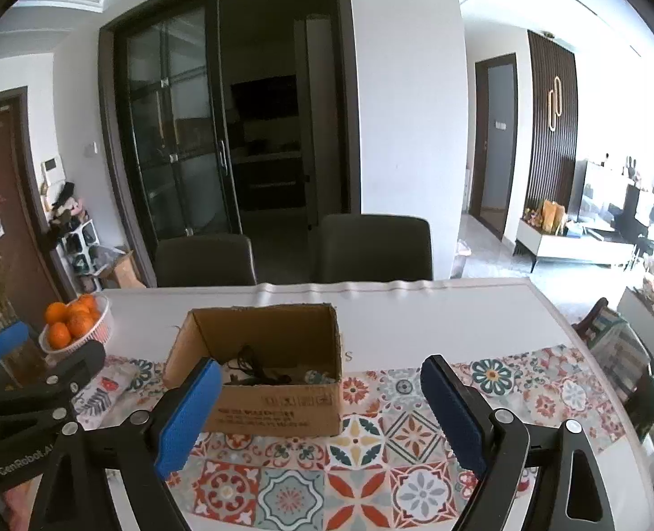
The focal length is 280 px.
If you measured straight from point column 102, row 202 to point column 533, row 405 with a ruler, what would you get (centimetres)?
About 231.1 centimetres apart.
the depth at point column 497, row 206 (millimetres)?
The camera is 3265 millimetres from point column 497, row 206.
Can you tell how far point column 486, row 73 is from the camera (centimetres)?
I'd estimate 248.6 centimetres.
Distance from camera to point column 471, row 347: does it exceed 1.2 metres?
Nope.
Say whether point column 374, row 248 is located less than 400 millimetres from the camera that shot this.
Nope.
